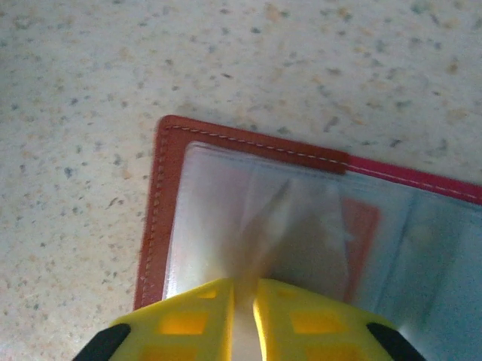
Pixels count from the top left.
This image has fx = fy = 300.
> Looking down the gripper's axis, how far ahead of the tips is the small red folding card holder at (159, 204)? Tell me briefly.
Around 0.020 m to go.
> Is the thin pale sheet at (244, 338) less than 0.04 m from where the fingers end?
Yes
> Shift the hand to face the small red folding card holder at (159, 204): how much over and up or down? Tell me briefly.
That's 0.030 m left and 0.021 m up.
